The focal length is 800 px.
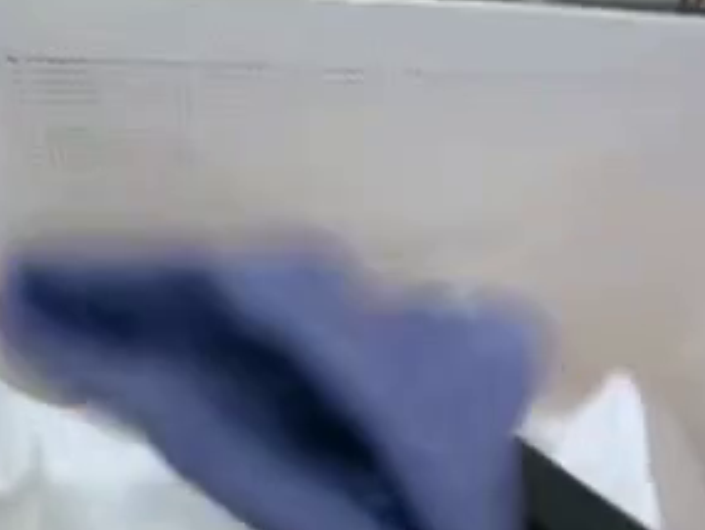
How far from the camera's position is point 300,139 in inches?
12.59

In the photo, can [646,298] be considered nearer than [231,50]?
No

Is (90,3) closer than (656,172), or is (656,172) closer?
(90,3)

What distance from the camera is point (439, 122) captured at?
0.32 m

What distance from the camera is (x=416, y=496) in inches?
3.17

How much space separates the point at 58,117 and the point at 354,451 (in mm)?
251

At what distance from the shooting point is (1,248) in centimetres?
30.6

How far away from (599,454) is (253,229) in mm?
166

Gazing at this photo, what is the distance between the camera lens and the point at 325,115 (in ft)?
1.03

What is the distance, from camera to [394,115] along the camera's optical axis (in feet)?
1.04

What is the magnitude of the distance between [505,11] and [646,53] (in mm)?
60

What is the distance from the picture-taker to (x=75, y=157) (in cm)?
31.1

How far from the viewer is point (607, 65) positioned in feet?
1.03

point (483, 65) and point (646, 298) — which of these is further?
point (646, 298)

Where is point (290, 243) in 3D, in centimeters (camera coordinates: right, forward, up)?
(-2.6, 34.6, 0.8)

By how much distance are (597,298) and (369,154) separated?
0.14 metres

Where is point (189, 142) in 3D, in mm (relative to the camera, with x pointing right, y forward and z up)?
(-62, 314, 46)
